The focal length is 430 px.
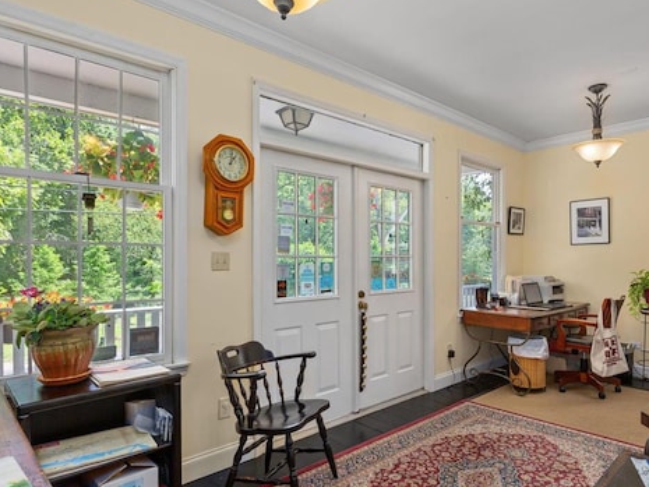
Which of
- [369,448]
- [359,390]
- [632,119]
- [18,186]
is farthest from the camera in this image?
[632,119]

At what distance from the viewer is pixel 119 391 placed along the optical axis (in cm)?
180

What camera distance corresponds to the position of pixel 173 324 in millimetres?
2432

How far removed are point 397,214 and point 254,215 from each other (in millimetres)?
1483

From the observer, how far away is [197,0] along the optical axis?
251 centimetres

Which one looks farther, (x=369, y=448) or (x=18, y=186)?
(x=369, y=448)

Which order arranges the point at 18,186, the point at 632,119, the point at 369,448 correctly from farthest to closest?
the point at 632,119, the point at 369,448, the point at 18,186

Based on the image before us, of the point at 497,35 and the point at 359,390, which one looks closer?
the point at 497,35

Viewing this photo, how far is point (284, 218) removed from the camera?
3047mm

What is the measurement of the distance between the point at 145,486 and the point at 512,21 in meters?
3.11

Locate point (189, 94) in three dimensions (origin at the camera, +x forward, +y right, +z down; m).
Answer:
(2.54, -0.75, -0.83)

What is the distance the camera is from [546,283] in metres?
4.53

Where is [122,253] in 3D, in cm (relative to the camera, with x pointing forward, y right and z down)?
(237, -105, 6)

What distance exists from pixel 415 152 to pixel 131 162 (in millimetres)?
2438

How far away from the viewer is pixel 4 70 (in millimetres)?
2118

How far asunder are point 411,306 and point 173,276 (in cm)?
217

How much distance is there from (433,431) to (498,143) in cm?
325

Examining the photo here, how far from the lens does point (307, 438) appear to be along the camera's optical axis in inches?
117

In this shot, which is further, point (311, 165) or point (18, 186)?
point (311, 165)

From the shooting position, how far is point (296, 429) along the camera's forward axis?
2.08m

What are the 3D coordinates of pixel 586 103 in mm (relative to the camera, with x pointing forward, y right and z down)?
(3835, 2393, -1266)

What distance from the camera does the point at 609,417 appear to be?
313cm

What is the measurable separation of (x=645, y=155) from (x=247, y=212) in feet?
13.4
